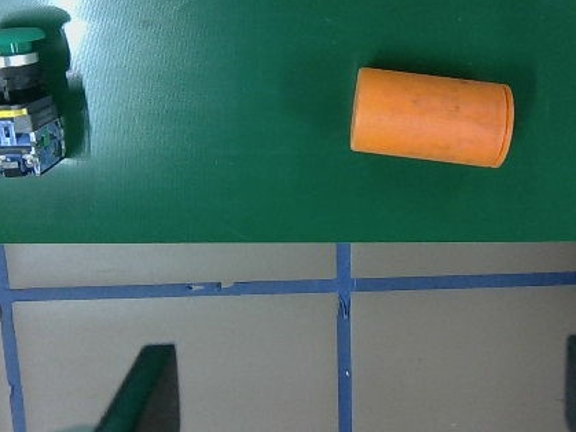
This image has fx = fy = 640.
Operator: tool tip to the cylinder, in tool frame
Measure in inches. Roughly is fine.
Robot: 1 inch to the right, 2 inches up, 7 inches forward.
